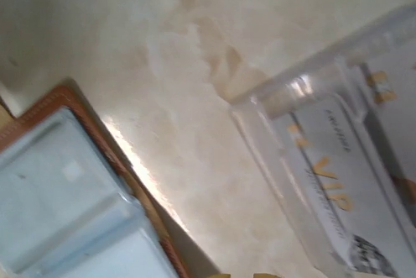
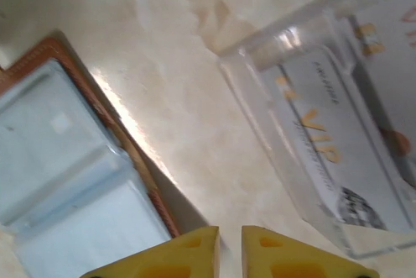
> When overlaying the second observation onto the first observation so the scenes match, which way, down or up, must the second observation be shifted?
Down
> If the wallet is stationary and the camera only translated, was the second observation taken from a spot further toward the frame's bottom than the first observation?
Yes
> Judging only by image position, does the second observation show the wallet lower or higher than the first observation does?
Higher
